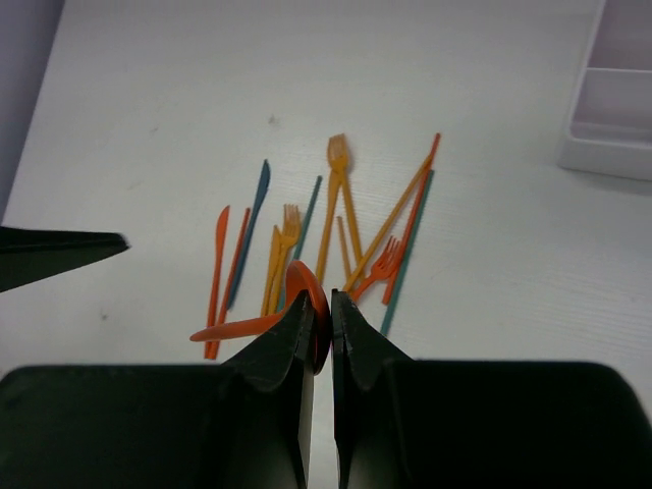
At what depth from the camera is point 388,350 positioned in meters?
0.088

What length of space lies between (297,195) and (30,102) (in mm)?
573

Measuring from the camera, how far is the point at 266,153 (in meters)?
0.497

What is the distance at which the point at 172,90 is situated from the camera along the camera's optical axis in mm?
571

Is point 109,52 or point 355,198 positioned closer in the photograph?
point 355,198

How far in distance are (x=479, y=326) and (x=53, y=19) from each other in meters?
0.858

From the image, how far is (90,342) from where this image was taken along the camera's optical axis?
0.554 metres

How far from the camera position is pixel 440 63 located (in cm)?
43.3

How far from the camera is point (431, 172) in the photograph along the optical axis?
41.7 centimetres

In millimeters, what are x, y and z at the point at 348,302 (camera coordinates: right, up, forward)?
(8, -19, 127)

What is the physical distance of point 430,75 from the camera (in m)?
0.435

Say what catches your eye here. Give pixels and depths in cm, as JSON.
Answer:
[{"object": "tray", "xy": [601, 158], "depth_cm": 33.0}]

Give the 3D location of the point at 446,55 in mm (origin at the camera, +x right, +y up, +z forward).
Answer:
(135, 203, 432)

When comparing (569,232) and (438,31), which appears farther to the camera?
(438,31)

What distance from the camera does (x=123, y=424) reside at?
0.103ft

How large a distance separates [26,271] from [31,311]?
1.803 ft

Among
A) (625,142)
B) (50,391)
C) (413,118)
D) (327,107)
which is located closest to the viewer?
(50,391)

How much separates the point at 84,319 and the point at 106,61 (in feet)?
1.326
